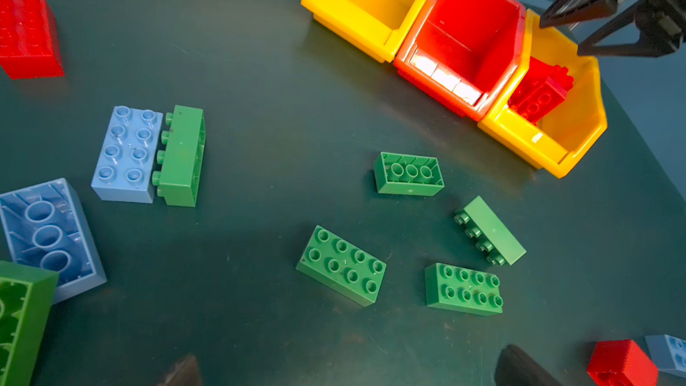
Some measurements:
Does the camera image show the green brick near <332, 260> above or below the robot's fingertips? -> above
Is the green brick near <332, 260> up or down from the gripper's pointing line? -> down
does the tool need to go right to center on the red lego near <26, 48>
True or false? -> false
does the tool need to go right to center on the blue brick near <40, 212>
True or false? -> false
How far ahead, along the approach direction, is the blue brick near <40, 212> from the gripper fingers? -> 0.094 m
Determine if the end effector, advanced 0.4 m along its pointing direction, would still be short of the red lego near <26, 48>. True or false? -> false
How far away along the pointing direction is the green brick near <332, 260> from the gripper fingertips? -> 0.115 m
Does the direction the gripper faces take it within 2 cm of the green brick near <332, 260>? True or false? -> false
